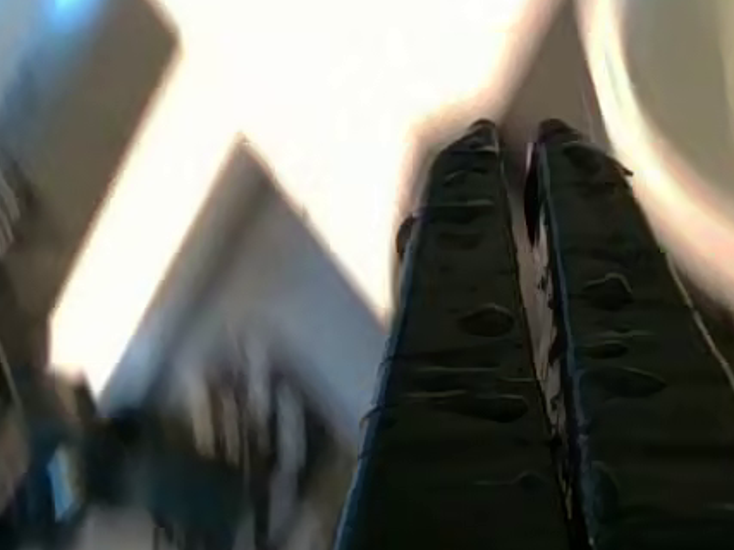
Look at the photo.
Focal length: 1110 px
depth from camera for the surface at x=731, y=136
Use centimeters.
38.2 centimetres.

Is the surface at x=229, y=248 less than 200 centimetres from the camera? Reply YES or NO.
YES

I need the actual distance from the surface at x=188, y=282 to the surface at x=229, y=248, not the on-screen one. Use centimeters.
About 4.4 centimetres, straight-line.

